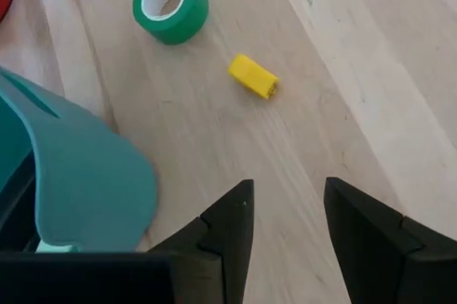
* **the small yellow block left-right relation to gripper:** Left
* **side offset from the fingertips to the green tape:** Left 8.1 centimeters
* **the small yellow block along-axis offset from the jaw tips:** 12.9 centimeters
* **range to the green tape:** 25.0 centimeters
